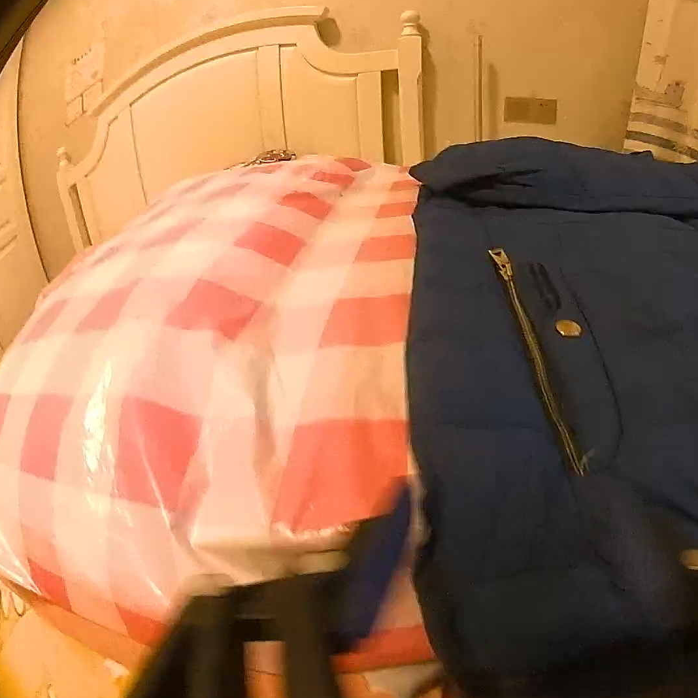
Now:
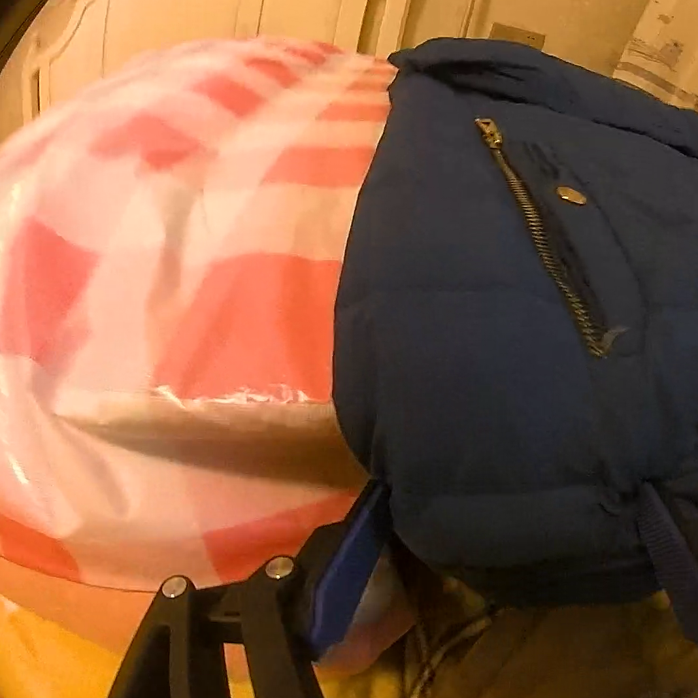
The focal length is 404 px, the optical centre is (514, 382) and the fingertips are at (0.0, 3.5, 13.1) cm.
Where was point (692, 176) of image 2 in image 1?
[694, 256]
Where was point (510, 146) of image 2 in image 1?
[520, 276]
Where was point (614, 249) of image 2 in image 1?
[601, 380]
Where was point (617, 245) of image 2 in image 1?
[604, 375]
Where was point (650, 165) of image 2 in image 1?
[650, 257]
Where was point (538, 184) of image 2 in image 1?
[542, 320]
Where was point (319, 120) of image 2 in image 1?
[357, 262]
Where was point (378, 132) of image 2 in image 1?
[409, 275]
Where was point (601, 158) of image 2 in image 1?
[603, 267]
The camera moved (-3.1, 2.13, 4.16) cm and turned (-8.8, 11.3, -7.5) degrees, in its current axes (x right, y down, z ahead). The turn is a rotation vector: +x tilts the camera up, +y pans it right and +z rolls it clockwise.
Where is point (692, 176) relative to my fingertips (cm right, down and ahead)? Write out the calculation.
Match in image 1: (694, 256)
Lens distortion: too large to triangulate
Depth ≈ 25.0 cm
Right of the camera ≈ 13.2 cm
Down from the camera ≈ -15.3 cm
From the fingertips = (right, down, depth) - fingertips = (13.2, -15.3, 25.0) - (0.0, 3.5, 13.1) = (13.2, -18.8, 11.9) cm
Would the fingertips close on that exact spot? no
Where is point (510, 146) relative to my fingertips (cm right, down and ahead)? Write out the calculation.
Match in image 1: (520, 276)
Lens distortion: too large to triangulate
Depth ≈ 19.3 cm
Right of the camera ≈ -0.2 cm
Down from the camera ≈ -12.8 cm
From the fingertips = (right, down, depth) - fingertips = (-0.2, -12.8, 19.3) - (0.0, 3.5, 13.1) = (-0.2, -16.3, 6.2) cm
Would the fingertips close on that exact spot? no
